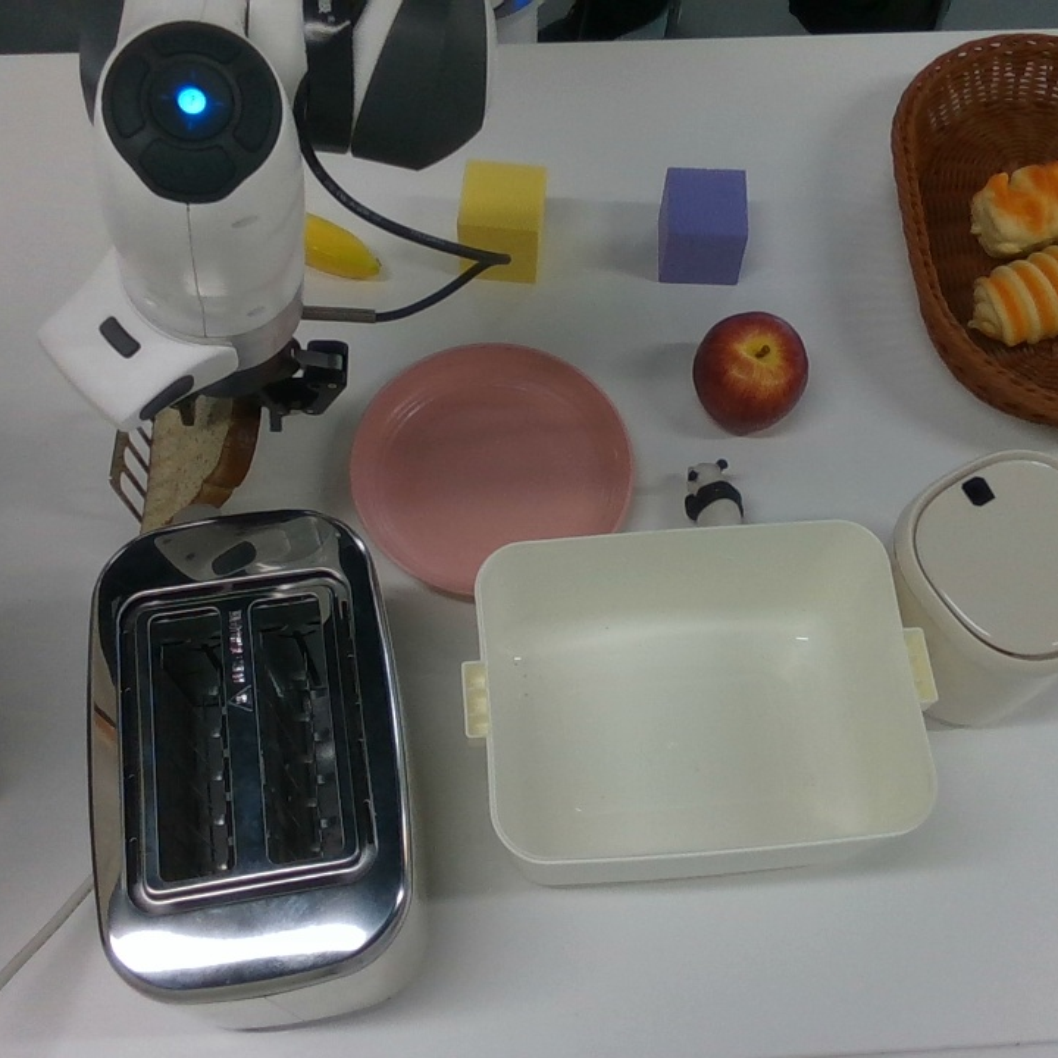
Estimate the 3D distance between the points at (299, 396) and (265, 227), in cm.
27.0
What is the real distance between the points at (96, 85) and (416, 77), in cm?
13.8
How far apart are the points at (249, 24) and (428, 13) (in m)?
0.078
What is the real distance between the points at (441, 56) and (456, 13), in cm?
2.0
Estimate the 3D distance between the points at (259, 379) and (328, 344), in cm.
6.9
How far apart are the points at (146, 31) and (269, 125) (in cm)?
6.0
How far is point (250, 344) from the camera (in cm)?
64.2
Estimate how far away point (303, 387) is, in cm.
80.8
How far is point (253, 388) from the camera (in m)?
0.719
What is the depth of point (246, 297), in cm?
59.6
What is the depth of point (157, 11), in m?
0.534
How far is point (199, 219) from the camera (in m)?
0.521
